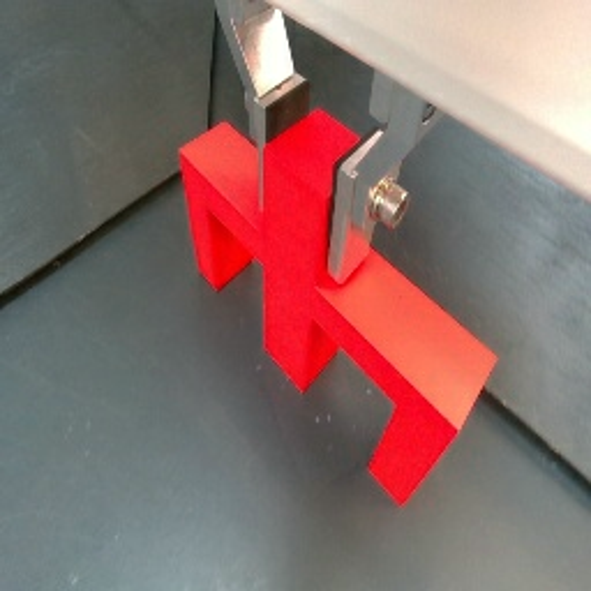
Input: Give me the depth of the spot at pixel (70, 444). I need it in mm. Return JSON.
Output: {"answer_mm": 176}
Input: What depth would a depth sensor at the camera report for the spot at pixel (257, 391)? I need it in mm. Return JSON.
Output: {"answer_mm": 196}
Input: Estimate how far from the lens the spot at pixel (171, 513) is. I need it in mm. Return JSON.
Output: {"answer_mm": 164}
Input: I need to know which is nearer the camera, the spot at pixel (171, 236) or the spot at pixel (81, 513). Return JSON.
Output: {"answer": "spot at pixel (81, 513)"}
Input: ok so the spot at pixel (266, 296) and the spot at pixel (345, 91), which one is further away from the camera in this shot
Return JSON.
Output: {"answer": "spot at pixel (345, 91)"}
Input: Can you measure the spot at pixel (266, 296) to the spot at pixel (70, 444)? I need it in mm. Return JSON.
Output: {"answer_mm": 111}
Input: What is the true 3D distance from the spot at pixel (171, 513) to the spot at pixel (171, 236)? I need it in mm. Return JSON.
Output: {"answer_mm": 137}
